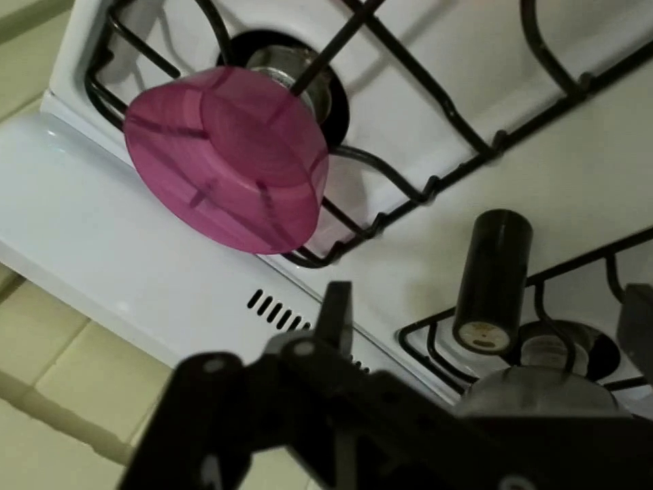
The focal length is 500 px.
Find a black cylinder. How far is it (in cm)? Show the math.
Pixel: (496, 263)
Endpoints: (463, 276), (524, 287)
Size in pixels = √((524 - 463)² + (287 - 276)²) = 62 px
Real size ≈ 3.8 cm
Depth = focal length × real size / size in pixels = 500 × 3.8 / 62 = 30.6 cm
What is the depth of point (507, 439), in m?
0.089
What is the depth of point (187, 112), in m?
0.260
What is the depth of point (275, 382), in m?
0.111
